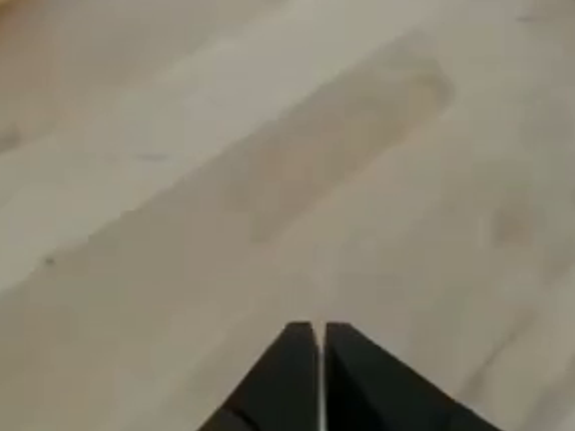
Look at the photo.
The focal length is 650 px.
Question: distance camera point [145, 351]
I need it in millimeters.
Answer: 278

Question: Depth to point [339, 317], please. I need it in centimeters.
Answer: 33.5

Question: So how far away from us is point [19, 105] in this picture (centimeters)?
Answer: 26.2

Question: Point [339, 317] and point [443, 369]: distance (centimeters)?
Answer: 7.8

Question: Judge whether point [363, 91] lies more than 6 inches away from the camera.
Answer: yes

